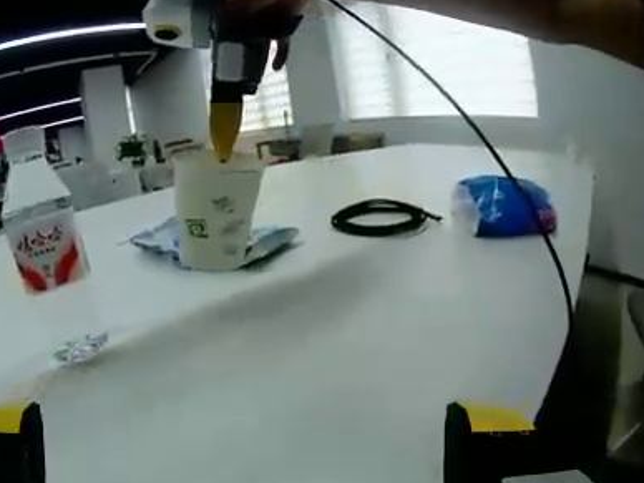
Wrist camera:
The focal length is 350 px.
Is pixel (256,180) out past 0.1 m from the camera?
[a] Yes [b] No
[a]
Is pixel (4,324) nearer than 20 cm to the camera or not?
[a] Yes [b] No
[b]
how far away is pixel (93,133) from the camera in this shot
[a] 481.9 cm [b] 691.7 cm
[a]
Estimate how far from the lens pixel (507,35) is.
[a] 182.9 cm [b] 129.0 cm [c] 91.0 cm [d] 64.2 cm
[a]
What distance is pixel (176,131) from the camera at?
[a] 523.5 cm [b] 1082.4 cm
[a]
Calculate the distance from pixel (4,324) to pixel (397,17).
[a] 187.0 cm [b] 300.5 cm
[b]
